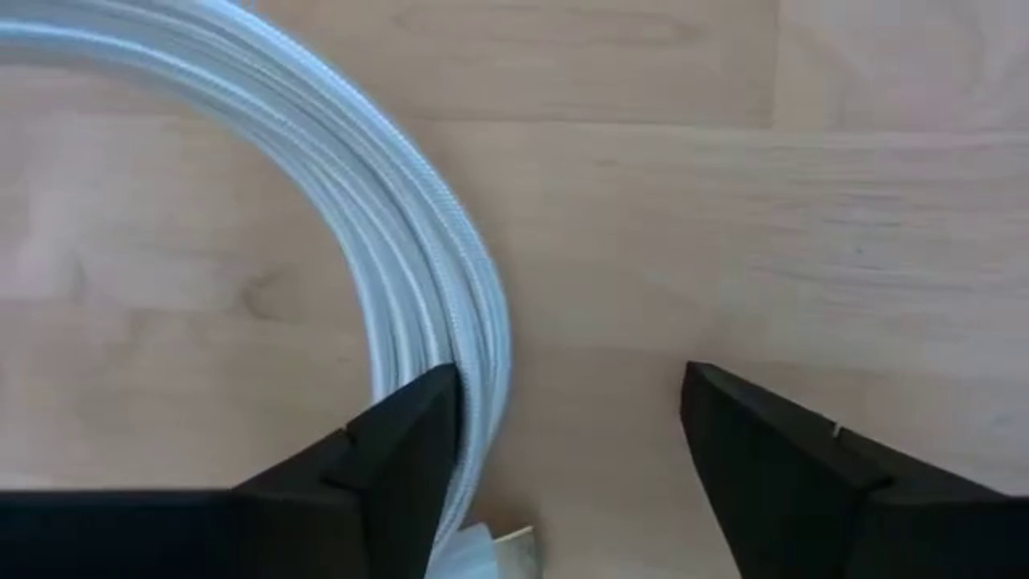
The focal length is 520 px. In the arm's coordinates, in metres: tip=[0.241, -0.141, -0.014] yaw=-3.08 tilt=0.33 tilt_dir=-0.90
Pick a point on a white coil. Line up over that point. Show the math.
White coil: at (195, 45)
Where the gripper would land: (567, 378)
Offset right in the picture: about -0.079 m
Offset up in the picture: about 0.071 m
Picture right, in the arm's axes = (cos(yaw), sin(yaw)) = (cos(-3.08), sin(-3.08)) = (-0.998, -0.062)
Picture up, in the arm's axes = (-sin(yaw), cos(yaw)) = (0.062, -0.998)
Move = offset right * picture right + offset up * picture up = -0.079 * (-0.998, -0.062) + 0.071 * (0.062, -0.998) = (0.083, -0.066) m
New position = tip + move = (0.241, -0.141) + (0.083, -0.066) = (0.324, -0.207) m
Length of the move = sqrt(0.083^2 + (-0.066)^2) = 0.106 m
Lined up before moving (within 0.02 m)? 0.106 >= 0.02, so no
